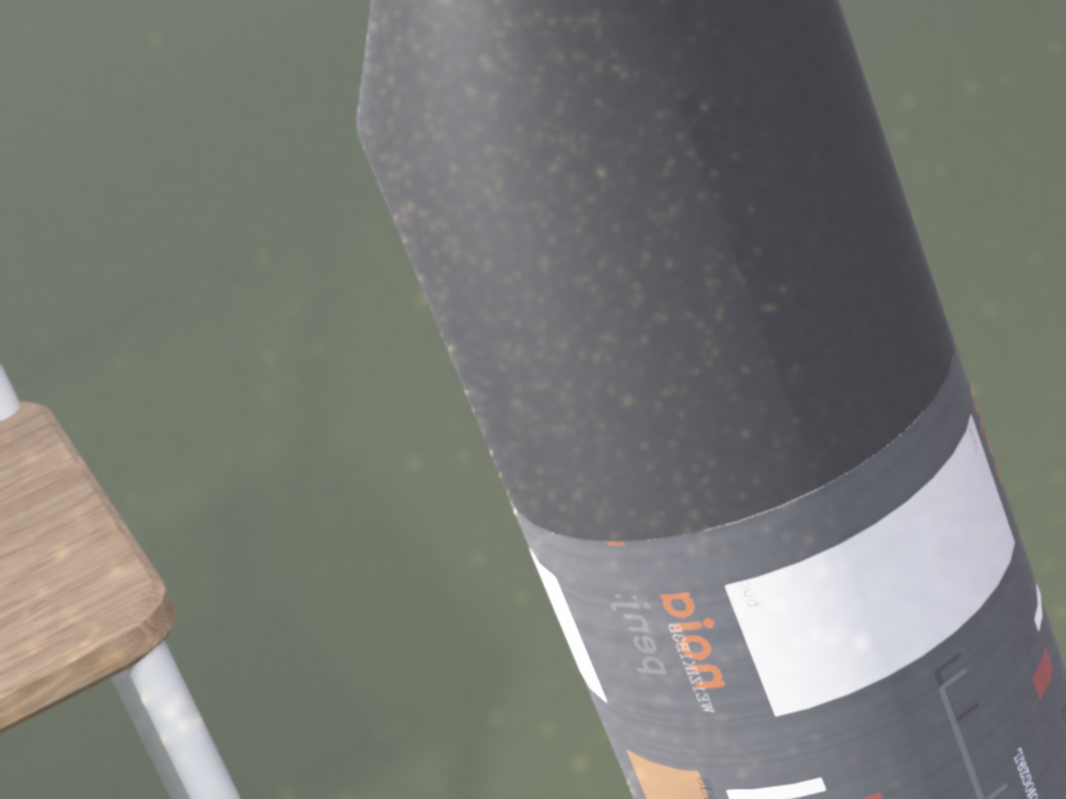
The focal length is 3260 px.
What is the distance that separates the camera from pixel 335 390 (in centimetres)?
328.9

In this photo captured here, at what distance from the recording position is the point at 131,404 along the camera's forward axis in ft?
11.286

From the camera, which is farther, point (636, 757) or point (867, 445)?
point (636, 757)

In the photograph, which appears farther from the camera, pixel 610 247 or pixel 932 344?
pixel 932 344

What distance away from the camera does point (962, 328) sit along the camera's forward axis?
2927 millimetres

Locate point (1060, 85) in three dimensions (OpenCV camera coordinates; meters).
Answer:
(0.536, -0.319, 3.311)

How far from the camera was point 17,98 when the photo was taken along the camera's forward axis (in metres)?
4.510

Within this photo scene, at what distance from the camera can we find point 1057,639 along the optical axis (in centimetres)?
243.8

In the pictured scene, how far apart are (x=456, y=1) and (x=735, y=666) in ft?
0.430

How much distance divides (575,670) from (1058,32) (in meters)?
1.120

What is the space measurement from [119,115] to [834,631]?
3776 millimetres

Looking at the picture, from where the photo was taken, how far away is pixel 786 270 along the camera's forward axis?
555 millimetres

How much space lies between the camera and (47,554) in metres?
2.078

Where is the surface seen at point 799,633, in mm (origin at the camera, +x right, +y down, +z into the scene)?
(47, 42, 581)

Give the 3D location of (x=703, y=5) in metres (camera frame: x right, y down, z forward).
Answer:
(0.028, -0.065, 0.541)

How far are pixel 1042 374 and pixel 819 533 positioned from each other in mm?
2262

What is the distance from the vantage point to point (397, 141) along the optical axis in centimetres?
55.8

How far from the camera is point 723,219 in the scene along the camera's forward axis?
54.7cm

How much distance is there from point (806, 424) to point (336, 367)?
278.4cm

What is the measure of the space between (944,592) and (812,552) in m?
0.030
